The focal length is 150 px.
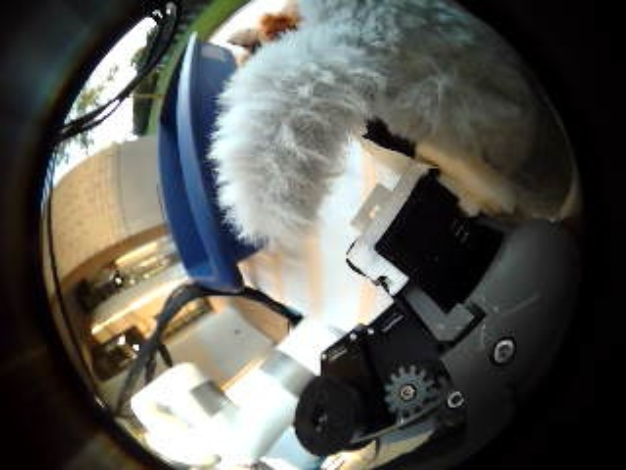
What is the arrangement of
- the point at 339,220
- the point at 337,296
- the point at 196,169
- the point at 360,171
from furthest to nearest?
the point at 337,296, the point at 339,220, the point at 360,171, the point at 196,169

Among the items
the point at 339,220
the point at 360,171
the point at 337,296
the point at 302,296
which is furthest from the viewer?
the point at 302,296

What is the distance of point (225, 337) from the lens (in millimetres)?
2751

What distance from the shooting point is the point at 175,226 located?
0.706 ft

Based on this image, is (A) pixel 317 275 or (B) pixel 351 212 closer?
(B) pixel 351 212

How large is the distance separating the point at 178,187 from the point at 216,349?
4.030m

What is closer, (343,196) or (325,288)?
(343,196)

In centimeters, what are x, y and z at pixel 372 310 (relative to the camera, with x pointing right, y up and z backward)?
(6.6, -8.5, -14.1)

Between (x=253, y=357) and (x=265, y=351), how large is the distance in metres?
0.285

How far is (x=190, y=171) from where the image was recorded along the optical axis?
73 millimetres

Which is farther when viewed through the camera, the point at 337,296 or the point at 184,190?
the point at 184,190

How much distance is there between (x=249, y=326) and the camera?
10.201 ft

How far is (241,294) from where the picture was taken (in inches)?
10.16

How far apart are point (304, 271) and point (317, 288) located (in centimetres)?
2.8

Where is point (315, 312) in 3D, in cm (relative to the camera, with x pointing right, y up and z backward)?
(0.7, -11.7, -19.7)

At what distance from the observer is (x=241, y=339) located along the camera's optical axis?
107.48 inches

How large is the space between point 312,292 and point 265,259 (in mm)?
90

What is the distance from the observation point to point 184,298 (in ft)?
0.599

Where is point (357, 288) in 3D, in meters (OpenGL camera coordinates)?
(0.047, -0.060, -0.144)

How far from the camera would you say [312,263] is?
0.169 meters

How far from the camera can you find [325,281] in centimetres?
16.6

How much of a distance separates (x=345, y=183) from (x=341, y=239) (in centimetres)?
5.2

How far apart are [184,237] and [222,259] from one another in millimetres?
242
